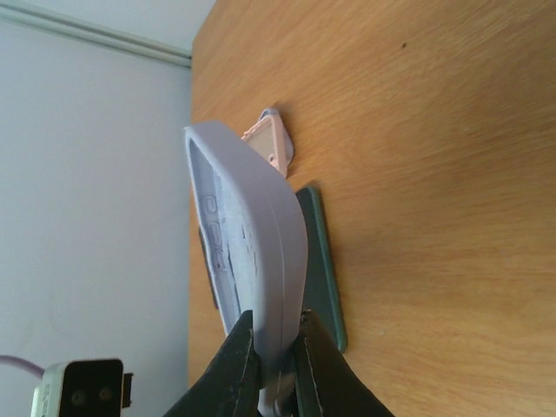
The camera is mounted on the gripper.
Question: Give me the depth of the spot at [33, 258].
Answer: 570 millimeters

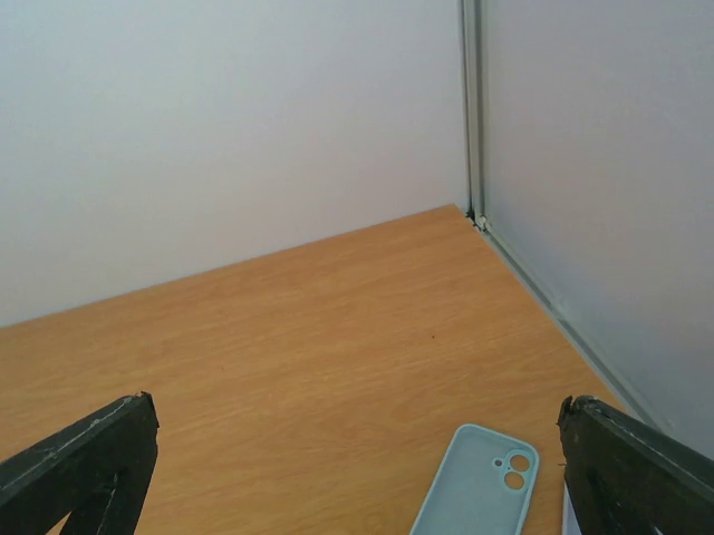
Question: Give me the depth of the spot at [394, 157].
Answer: 689 millimeters

